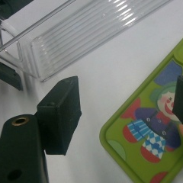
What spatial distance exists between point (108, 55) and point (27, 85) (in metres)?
0.128

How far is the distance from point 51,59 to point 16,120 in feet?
0.608

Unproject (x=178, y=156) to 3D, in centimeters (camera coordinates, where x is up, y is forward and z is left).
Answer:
(-5.3, 12.5, -7.0)

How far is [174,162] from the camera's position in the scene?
4.88 inches

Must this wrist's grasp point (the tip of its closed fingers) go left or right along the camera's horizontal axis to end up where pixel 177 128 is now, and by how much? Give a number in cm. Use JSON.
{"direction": "right", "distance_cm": 4.8}

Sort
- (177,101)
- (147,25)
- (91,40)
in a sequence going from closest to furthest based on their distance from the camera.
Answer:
(177,101) → (147,25) → (91,40)

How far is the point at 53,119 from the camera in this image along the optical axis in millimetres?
76

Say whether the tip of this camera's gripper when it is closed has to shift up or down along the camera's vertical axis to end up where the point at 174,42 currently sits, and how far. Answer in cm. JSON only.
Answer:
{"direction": "up", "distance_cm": 6.4}

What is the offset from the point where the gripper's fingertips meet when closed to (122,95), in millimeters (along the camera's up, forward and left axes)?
(4, 69, -9)

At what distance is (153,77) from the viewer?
16.0cm

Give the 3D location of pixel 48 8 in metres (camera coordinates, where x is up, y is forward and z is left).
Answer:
(0.152, 0.314, 0.077)

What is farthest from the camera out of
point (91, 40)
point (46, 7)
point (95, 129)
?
point (46, 7)

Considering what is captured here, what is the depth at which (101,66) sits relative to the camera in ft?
0.683

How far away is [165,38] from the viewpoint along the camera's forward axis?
0.183 m

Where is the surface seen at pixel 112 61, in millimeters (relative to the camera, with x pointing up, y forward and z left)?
(37, 204, -27)

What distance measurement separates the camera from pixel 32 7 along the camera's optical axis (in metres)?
0.341

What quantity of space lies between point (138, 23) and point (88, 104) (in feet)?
0.405

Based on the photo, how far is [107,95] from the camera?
18.7cm

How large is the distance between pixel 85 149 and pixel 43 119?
10.9cm

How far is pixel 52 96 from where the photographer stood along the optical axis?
0.084 meters

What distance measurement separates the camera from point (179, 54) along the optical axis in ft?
0.512

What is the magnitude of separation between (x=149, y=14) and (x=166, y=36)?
0.149ft

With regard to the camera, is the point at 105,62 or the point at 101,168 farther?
the point at 105,62

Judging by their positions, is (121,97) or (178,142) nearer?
(178,142)

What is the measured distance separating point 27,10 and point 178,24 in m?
0.290

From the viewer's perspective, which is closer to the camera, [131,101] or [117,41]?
[131,101]

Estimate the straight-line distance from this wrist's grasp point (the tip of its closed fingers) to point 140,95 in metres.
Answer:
0.054
